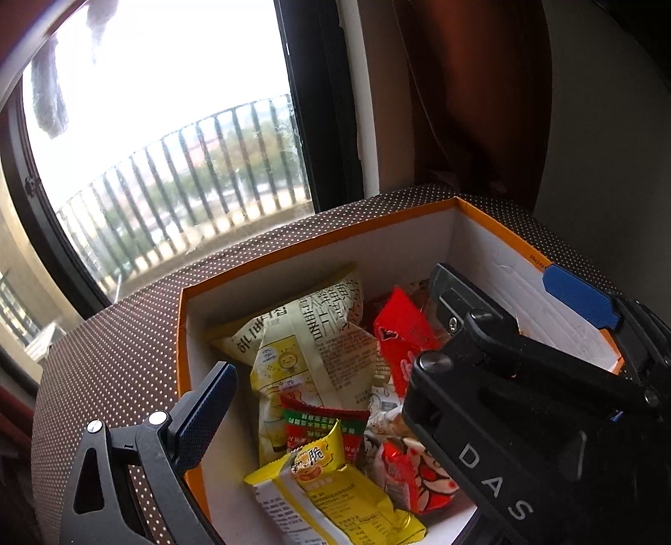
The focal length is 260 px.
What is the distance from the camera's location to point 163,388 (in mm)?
275

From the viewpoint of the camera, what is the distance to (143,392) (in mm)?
271

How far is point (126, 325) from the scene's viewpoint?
36.9 centimetres

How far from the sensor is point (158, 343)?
33.1 cm

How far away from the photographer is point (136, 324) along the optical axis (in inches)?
14.41

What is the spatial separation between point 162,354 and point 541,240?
0.707 m

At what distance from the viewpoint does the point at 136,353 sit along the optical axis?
12.69 inches

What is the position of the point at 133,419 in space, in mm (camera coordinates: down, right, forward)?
(168, -284, 242)

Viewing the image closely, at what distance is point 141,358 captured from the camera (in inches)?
12.33

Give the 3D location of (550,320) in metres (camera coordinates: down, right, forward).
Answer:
(0.023, 0.216, 0.195)

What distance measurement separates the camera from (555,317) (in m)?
0.187

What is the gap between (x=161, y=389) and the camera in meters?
0.274

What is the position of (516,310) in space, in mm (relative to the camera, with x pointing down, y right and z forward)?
(15, 202, 242)
